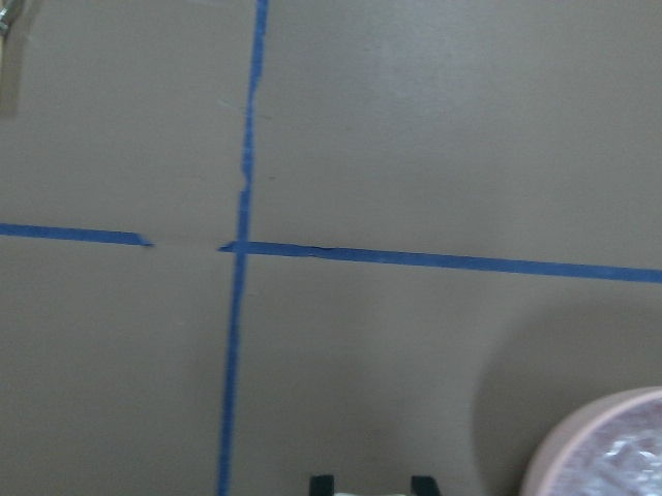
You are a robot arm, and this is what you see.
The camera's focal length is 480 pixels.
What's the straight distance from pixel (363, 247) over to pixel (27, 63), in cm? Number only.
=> 33.0
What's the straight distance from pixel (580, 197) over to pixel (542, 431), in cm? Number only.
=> 17.8
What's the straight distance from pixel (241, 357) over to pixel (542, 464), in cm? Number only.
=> 22.2
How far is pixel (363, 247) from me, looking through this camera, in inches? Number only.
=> 14.8
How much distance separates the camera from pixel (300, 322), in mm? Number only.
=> 376
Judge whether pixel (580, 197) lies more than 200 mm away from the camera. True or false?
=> True.
